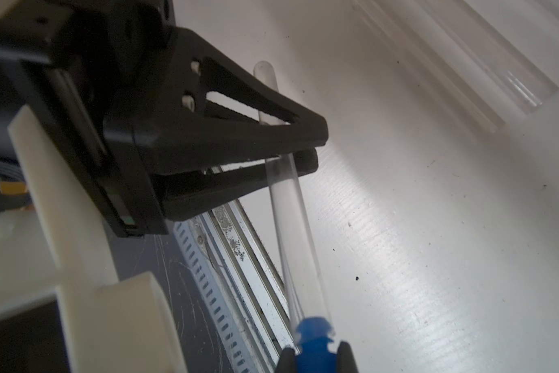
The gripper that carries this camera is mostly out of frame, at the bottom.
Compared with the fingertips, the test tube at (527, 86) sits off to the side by 0.131m to the right.
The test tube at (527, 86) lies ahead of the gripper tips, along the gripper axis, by 0.115m.
